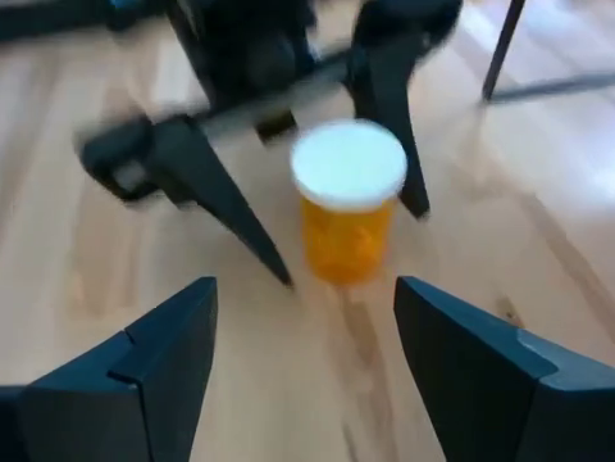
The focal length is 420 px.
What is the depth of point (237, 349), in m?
0.190
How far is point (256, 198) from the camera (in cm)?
25.1
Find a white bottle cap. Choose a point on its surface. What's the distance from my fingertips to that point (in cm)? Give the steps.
Where the fingertips would meet: at (318, 301), depth: about 10.9 cm
White bottle cap: at (349, 159), depth: about 16.5 cm
Forward = object depth - fingertip depth = 16.5 - 10.9 = 5.6 cm
Right of the fingertips: about 1.7 cm
Down from the fingertips: about -4.6 cm
Distance = sqrt(forward^2 + right^2 + down^2) = sqrt(5.6^2 + 1.7^2 + (-4.6)^2) = 7.4 cm
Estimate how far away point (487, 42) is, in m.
0.339
